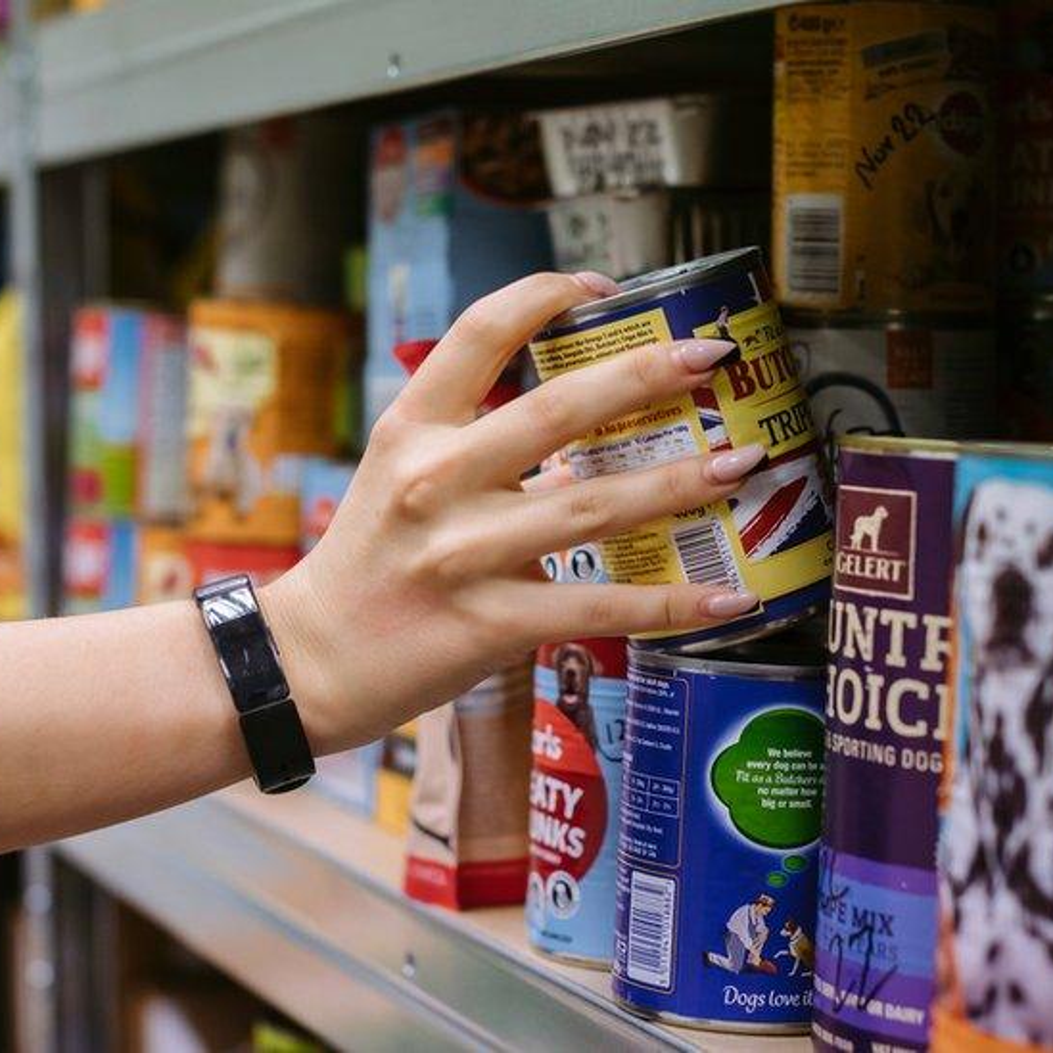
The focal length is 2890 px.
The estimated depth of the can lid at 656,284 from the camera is eighty-six centimetres.
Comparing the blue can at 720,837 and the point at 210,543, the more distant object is the point at 210,543.
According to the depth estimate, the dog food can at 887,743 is eighty-one centimetres from the camera.
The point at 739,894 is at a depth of eighty-seven centimetres.
